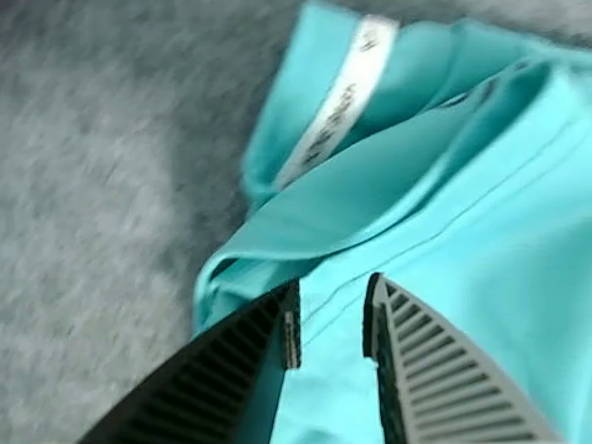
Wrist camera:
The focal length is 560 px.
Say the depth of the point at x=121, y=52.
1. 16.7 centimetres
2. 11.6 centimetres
1.
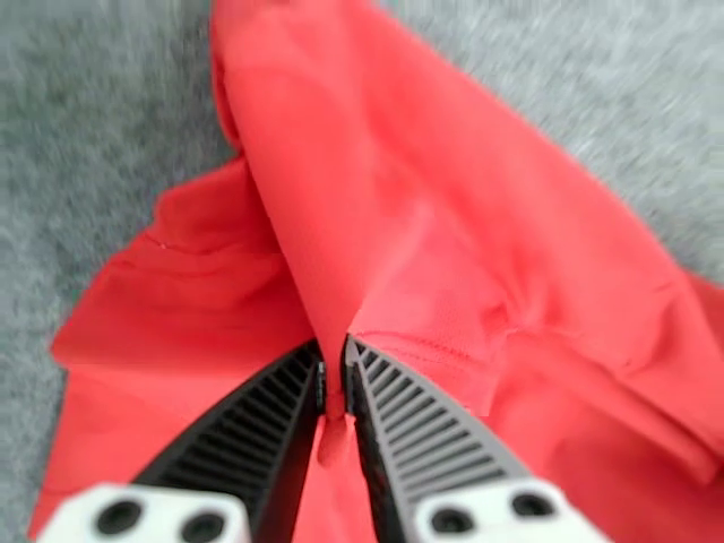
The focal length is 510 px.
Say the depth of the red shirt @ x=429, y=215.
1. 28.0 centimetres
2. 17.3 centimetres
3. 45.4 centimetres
2.
